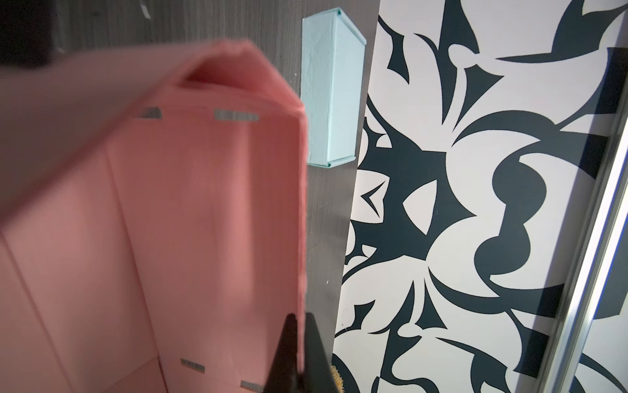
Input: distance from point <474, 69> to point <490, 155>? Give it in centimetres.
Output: 15.9
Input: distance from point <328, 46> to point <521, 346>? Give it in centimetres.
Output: 63.3
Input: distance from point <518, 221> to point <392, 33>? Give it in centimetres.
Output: 44.7
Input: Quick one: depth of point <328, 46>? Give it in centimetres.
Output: 23.6
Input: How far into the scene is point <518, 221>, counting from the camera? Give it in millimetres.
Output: 423
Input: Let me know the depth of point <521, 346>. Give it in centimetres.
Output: 44.2
